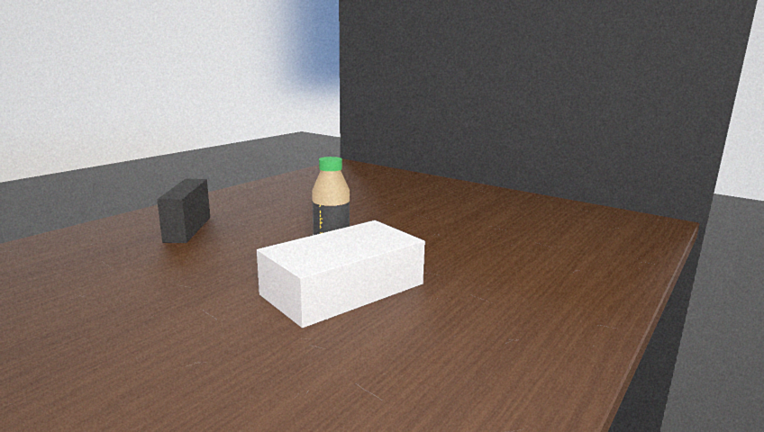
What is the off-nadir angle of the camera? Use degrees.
72
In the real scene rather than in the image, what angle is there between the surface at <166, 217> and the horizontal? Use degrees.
90
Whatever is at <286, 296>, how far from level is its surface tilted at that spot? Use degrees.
90
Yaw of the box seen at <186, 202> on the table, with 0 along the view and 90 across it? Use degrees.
1
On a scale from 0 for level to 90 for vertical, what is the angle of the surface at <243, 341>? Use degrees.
0
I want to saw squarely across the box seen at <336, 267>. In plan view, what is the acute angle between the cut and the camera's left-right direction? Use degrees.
50
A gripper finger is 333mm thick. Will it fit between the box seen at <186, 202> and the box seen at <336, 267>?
No
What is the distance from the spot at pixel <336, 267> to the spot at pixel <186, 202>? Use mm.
325
